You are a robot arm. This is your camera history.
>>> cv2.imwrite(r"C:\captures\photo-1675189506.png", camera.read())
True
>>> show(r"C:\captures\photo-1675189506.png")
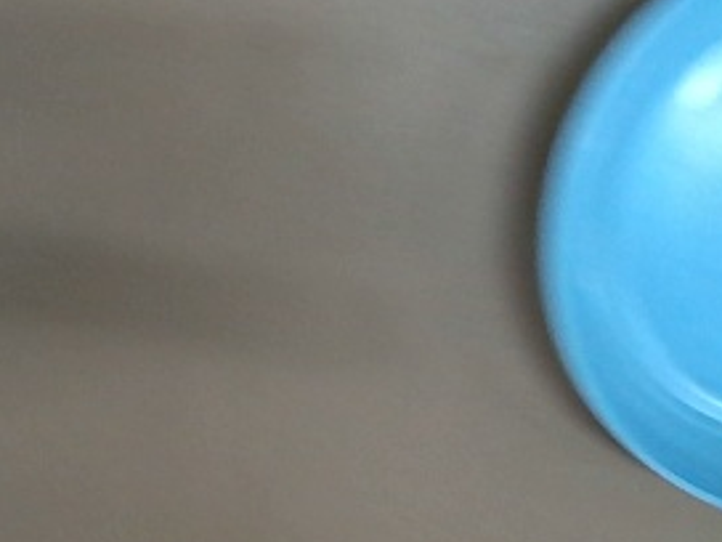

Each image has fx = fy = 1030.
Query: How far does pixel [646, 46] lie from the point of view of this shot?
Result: The distance between the camera and pixel [646, 46] comes out to 31.7 cm.
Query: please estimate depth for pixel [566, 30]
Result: The distance between the lens and pixel [566, 30] is 33.8 cm.
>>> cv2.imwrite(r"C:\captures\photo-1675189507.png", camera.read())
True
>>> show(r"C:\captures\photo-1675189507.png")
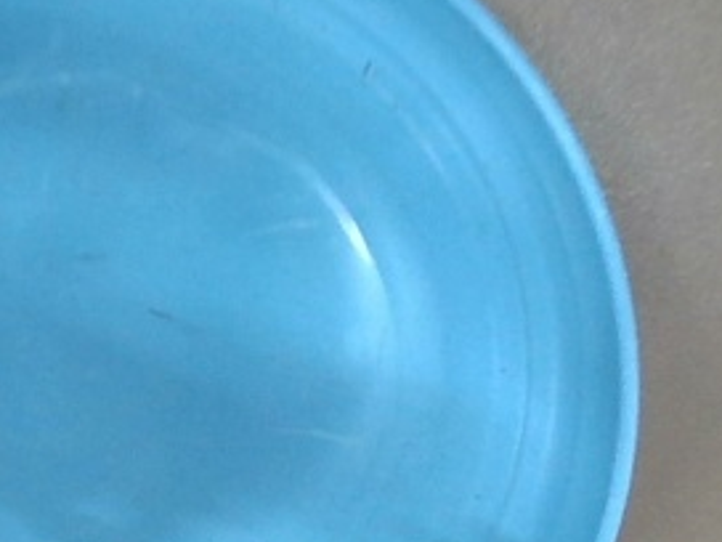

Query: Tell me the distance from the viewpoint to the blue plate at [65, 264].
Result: Along the camera's viewing axis, the blue plate at [65, 264] is 19.1 cm out.
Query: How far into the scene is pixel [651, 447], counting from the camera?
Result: Relative to the camera, pixel [651, 447] sits at a depth of 21.1 cm.
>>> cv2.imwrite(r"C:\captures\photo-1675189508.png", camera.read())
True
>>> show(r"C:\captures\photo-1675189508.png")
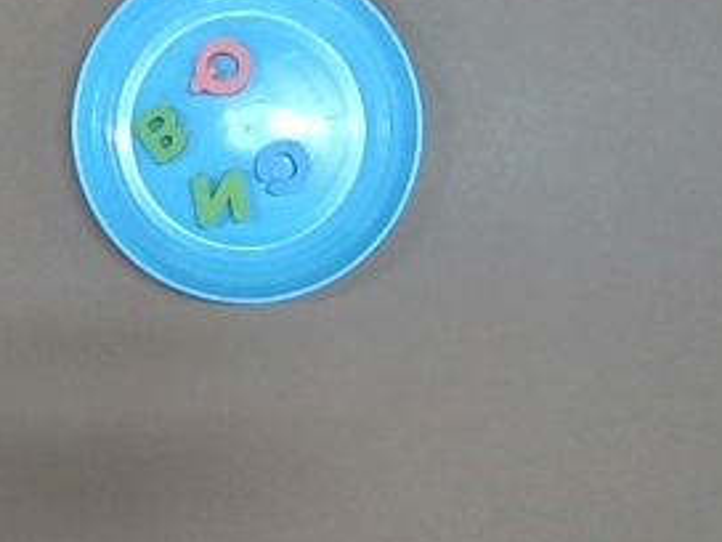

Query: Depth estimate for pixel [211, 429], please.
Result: The depth at pixel [211, 429] is 60.7 cm.
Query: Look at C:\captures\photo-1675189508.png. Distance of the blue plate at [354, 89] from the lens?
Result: The camera is separated from the blue plate at [354, 89] by 59.3 cm.
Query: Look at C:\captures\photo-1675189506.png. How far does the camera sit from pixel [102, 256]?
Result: The estimated depth of pixel [102, 256] from the camera is 34.8 cm.
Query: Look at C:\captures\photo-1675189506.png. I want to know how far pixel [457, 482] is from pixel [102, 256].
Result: The actual distance between pixel [457, 482] and pixel [102, 256] is close to 14.9 cm.
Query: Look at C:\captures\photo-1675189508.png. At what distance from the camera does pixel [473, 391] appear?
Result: The camera is separated from pixel [473, 391] by 62.1 cm.
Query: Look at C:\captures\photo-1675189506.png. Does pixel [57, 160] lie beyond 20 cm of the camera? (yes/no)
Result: Yes.
